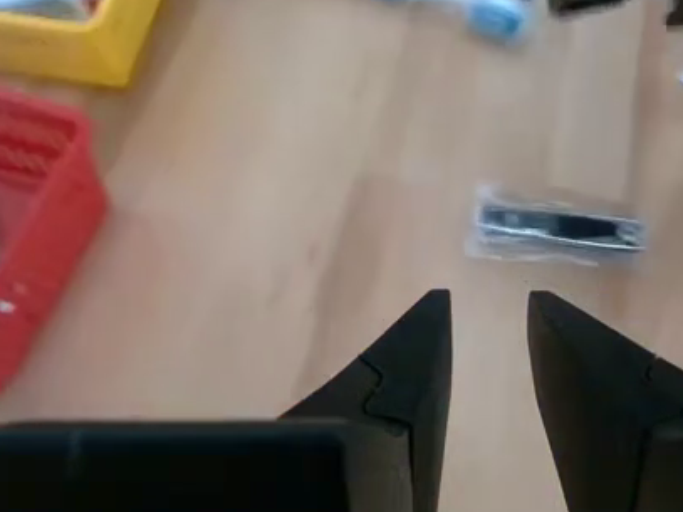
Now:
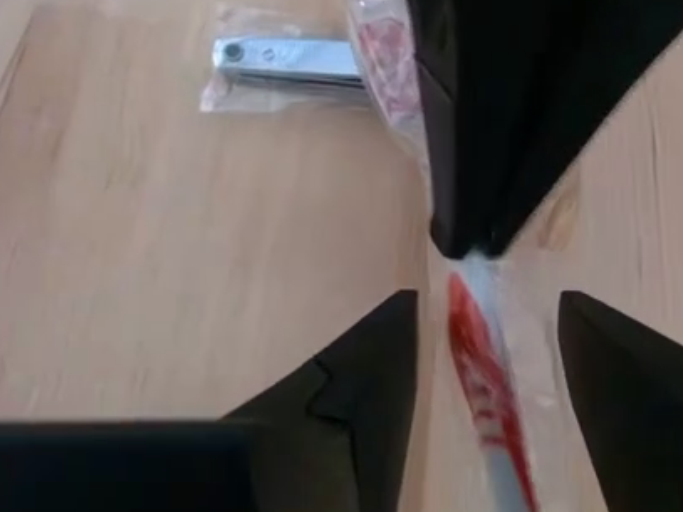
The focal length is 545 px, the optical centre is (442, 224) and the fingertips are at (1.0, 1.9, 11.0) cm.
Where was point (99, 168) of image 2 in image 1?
[401, 292]
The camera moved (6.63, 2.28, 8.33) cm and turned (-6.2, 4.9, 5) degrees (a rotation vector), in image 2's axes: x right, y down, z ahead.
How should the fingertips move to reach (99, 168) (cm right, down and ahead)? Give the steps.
In image 1: (401, 292)
Lens distortion: small
Without the rotation = (401, 292) rotated by (6.2, -4.9, -5) degrees = (358, 238)
Disparity in x = 358 - 99 = 259 px
Pixels from centre = 358 - 442 = -84 px
Depth = (focal length * move right - pixels from centre * move ahead) / disparity = (545 * 6.63 - (-84) * 8.33) / 259 = (3613.35 - (-699.72)) / 259 = 4313.07 / 259 = 16.7 cm
Right of the camera ~ -10.7 cm
Down from the camera ~ -1.7 cm
Offset = (right, down, depth) - fingertips = (-10.7, -1.7, 16.7) - (1.0, 1.9, 11.0) = (-11.7, -3.6, 5.7) cm
Would the fingertips close on that exact spot? no
